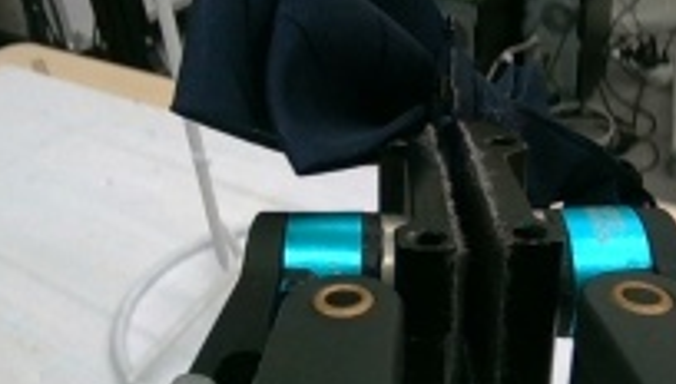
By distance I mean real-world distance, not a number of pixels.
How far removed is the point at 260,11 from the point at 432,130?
0.131 ft

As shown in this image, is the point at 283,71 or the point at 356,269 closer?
the point at 356,269

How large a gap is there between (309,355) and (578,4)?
66.98 inches

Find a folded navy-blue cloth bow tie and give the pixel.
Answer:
[323, 24]

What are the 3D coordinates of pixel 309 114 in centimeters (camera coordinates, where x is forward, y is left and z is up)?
(14.1, 0.5, 1.5)

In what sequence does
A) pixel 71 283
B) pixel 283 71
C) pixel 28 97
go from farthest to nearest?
pixel 28 97 > pixel 71 283 > pixel 283 71

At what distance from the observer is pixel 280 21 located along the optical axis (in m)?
0.134

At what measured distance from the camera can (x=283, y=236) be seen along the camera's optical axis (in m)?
0.088

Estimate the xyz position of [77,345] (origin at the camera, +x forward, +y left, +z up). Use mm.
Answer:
(360, 126, -75)

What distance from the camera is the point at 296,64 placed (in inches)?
5.43

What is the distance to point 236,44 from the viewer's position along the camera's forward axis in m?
0.136

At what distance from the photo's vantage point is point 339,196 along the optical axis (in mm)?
441

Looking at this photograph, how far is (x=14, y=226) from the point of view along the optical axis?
1.491 ft

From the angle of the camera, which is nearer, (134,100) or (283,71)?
(283,71)

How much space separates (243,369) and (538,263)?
33mm

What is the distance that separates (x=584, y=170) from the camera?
140 mm

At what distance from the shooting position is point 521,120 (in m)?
0.135

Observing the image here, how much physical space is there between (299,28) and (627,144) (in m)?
1.641
